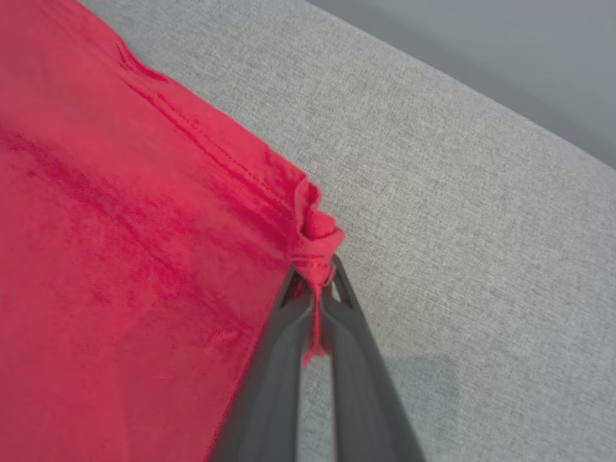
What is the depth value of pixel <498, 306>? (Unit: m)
0.160 m.
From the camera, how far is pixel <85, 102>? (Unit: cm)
14.0 cm.
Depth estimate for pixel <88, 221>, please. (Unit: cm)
13.7 cm.
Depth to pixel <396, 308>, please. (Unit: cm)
15.2 cm.
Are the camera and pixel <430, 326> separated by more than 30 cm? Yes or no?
No.
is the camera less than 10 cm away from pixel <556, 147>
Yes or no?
No.
